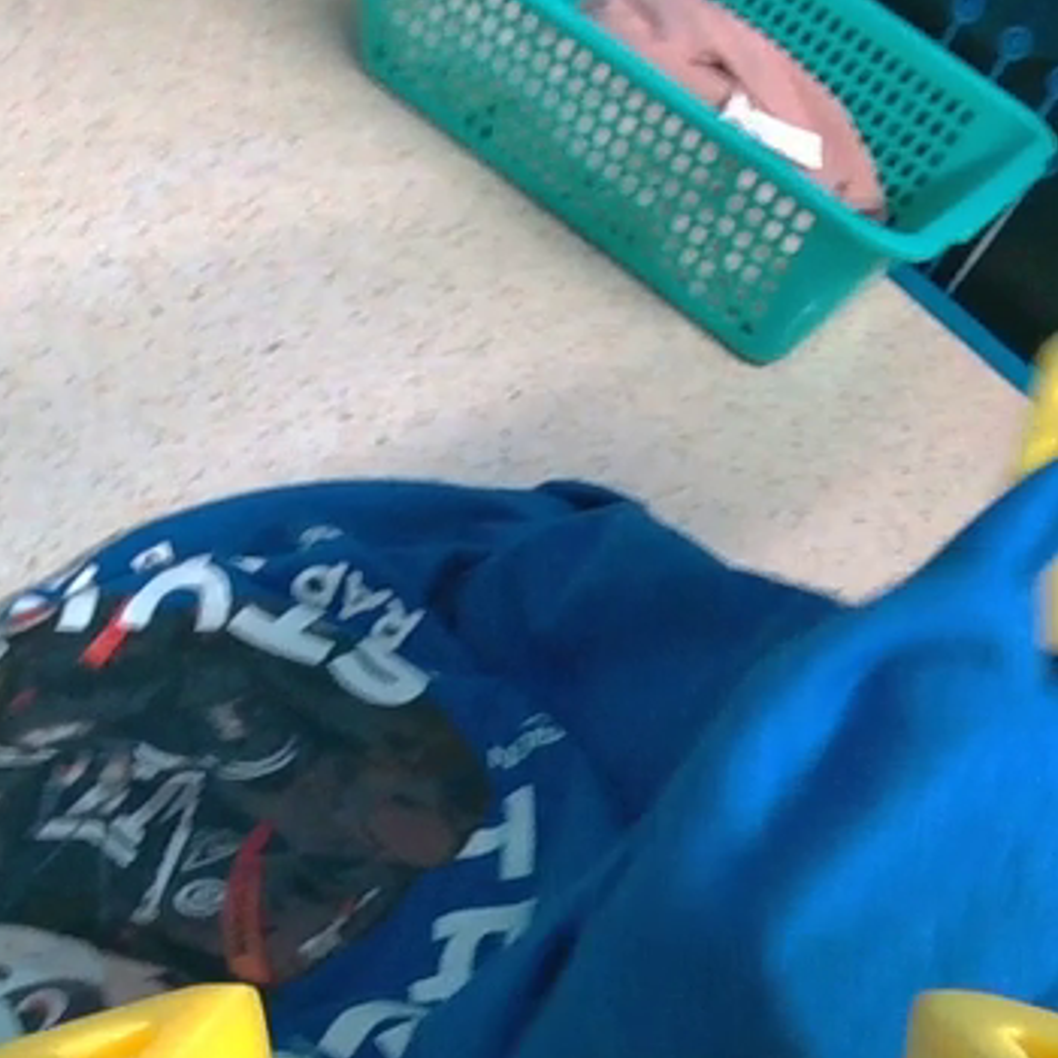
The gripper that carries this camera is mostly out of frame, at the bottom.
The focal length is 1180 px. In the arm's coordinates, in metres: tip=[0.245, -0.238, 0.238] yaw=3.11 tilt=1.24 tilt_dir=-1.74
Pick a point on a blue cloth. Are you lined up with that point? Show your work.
Blue cloth: at (953, 802)
Going straight down, the gripper lands: below the image
Error right in the image: about 0.035 m
Error up in the image: about 0.027 m
Image right, in the arm's axes = (cos(yaw), sin(yaw)) = (cos(3.11), sin(3.11)) = (-1.000, 0.032)
Image up, in the arm's axes = (-sin(yaw), cos(yaw)) = (-0.032, -1.000)
Move = error right * image right + error up * image up = 0.035 * (-1.000, 0.032) + 0.027 * (-0.032, -1.000) = (-0.036, -0.026) m
Goal = tip + move = (0.245, -0.238) + (-0.036, -0.026) = (0.209, -0.264) m
Length of the move = sqrt((-0.036)^2 + (-0.026)^2) = 0.044 m
Lined up (within 0.02 m)? 0.044 >= 0.02, so no
